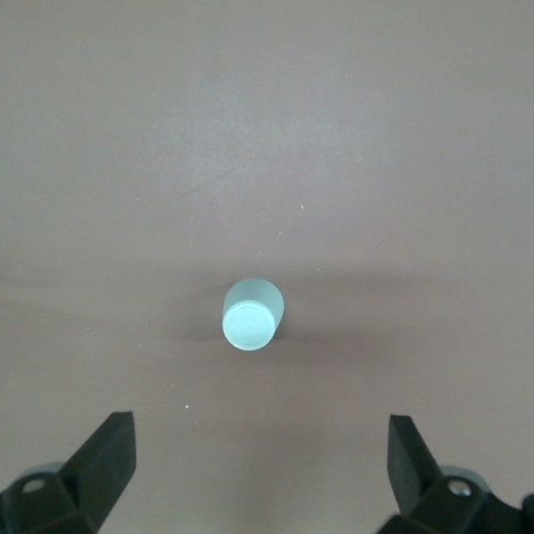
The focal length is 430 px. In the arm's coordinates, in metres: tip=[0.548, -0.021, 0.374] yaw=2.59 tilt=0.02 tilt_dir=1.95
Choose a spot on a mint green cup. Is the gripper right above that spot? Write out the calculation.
Mint green cup: pixel (253, 308)
Spot straight below the gripper: (276, 277)
Offset right in the picture ≈ -0.025 m
Offset up in the picture ≈ -0.019 m
Picture right, in the arm's axes = (cos(yaw), sin(yaw)) = (cos(2.59), sin(2.59)) = (-0.852, 0.524)
Picture up, in the arm's axes = (-sin(yaw), cos(yaw)) = (-0.524, -0.852)
Move = offset right · picture right + offset up · picture up = -0.025 · (-0.852, 0.524) + (-0.019) · (-0.524, -0.852) = (0.031, 0.003) m
Goal = tip + move = (0.548, -0.021) + (0.031, 0.003) = (0.579, -0.018) m
Length of the move = √(0.031² + 0.003²) = 0.031 m
Lined up (within 0.02 m)? 0.031 ≥ 0.02, so no
